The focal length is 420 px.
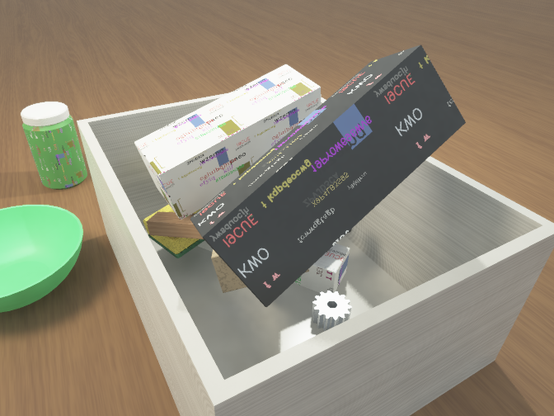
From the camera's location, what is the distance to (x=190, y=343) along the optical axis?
0.785ft

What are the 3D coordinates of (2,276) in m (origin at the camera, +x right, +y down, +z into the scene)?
(-0.336, 0.084, 0.506)

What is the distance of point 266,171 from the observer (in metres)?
0.300

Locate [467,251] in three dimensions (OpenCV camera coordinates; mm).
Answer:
(185, 42, 413)

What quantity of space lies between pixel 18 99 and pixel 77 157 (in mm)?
480

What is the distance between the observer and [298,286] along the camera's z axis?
1.673 ft

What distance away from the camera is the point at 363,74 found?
0.346 m

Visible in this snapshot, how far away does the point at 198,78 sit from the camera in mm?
1147

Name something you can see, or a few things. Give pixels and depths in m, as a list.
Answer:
- box (329,172): 0.295 m
- bowl (0,259): 0.525 m
- jar (54,144): 0.628 m
- gear (330,309): 0.452 m

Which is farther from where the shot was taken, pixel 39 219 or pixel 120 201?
pixel 39 219

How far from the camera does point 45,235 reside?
21.43 inches

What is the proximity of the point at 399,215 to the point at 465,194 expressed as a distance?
9.6cm

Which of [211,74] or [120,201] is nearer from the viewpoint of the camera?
[120,201]

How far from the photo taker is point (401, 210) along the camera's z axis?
0.477 meters

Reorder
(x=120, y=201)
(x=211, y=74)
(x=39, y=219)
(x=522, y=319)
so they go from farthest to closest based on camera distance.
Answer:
(x=211, y=74) → (x=39, y=219) → (x=522, y=319) → (x=120, y=201)

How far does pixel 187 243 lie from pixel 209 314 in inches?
3.37

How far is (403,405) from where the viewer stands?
1.187 feet

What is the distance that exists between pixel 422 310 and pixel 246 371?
12.6cm
